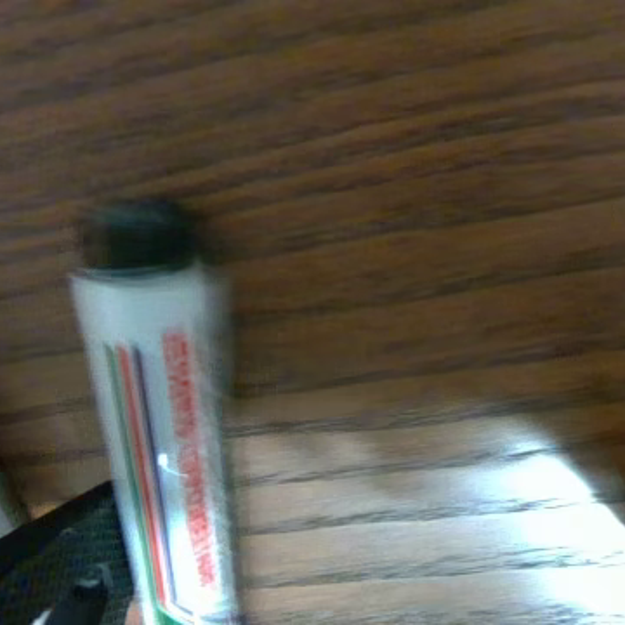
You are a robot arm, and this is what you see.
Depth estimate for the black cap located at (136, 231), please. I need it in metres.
0.079 m
